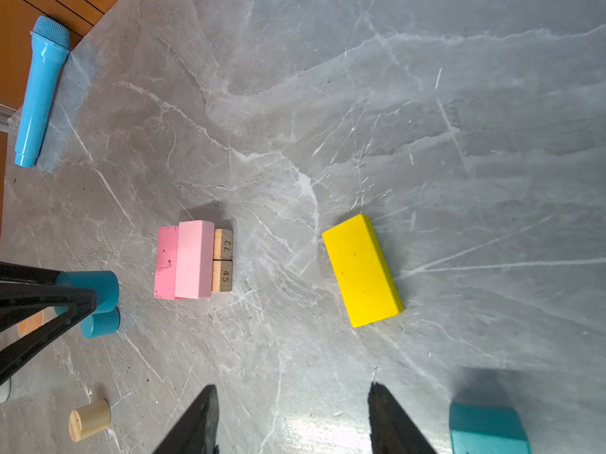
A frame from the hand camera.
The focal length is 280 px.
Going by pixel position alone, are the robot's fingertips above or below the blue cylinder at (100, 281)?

below

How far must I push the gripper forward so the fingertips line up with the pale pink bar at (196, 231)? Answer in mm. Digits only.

147

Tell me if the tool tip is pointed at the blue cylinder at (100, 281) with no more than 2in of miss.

no

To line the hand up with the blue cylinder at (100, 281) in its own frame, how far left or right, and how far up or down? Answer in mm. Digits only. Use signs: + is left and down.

139, 29

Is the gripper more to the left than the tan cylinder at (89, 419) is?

no

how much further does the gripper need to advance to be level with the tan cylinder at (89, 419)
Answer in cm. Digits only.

13.0

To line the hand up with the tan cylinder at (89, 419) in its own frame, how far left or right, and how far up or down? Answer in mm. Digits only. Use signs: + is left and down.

222, 214

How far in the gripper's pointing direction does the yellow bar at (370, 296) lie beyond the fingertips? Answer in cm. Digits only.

7.2

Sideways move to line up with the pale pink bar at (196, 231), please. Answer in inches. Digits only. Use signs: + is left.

3.1

